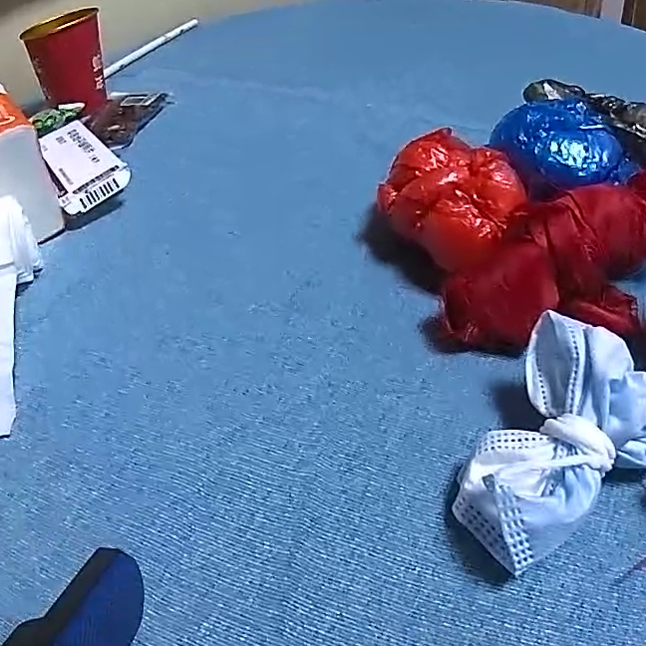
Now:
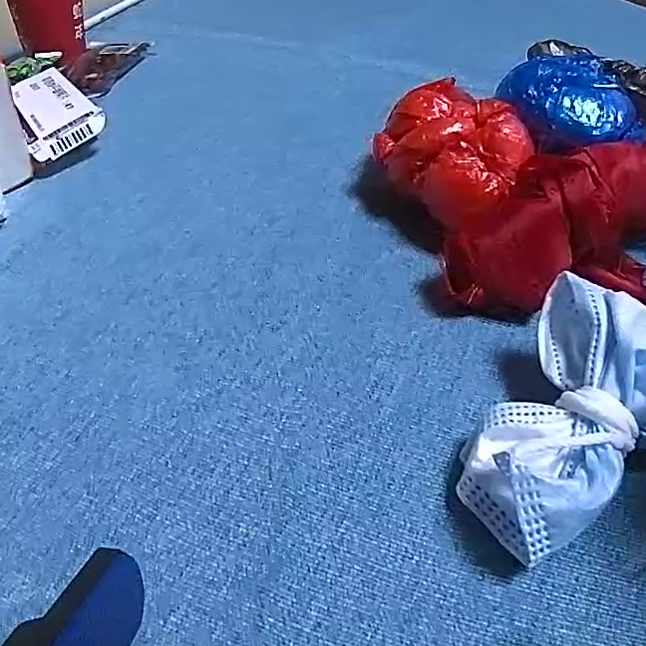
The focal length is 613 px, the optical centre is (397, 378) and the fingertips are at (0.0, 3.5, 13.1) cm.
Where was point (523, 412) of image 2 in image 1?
[510, 439]
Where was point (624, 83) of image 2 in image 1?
[611, 121]
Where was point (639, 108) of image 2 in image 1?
[625, 145]
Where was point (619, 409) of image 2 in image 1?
[596, 433]
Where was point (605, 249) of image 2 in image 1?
[590, 285]
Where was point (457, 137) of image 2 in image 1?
[452, 186]
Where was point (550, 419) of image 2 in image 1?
[534, 444]
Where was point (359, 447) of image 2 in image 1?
[368, 473]
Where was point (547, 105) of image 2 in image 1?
[536, 150]
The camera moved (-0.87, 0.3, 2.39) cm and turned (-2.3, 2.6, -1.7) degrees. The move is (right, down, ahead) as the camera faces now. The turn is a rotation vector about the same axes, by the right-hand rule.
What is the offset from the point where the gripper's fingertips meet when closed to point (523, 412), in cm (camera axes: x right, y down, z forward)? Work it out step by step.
Match in image 1: (510, 439)
Lens distortion: small
Corrected for the turn = (510, 439) rotated by (2.3, -2.6, 1.7) degrees = (480, 417)
Parallax in x = 480 - 523 = -43 px
Pixels from centre = 480 - 397 = 83 px
Depth = (focal length * move right - pixels from centre * move ahead) / parallax = (613 * (-0.87) - 83 * 2.39) / (-43) = (-533.31 - 198.37) / (-43) = -731.68 / (-43) = 17.0 cm
Right of the camera = (x - centre x) * depth / focal length = (523 - 397) * 17.0 / 613 = 3.5 cm
Down from the camera = (y - centre y) * depth / focal length = (412 - 378) * 17.0 / 613 = 0.9 cm
Offset = (right, down, depth) - fingertips = (3.5, 0.9, 17.0) - (0.0, 3.5, 13.1) = (3.5, -2.6, 3.9) cm
Between the fingers? no
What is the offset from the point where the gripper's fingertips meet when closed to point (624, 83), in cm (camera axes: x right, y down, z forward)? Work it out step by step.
Match in image 1: (611, 121)
Lens distortion: too large to triangulate
Depth ≈ 26.2 cm
Right of the camera ≈ 11.2 cm
Down from the camera ≈ -14.6 cm
Offset = (right, down, depth) - fingertips = (11.2, -14.6, 26.2) - (0.0, 3.5, 13.1) = (11.2, -18.1, 13.1) cm
Between the fingers? no
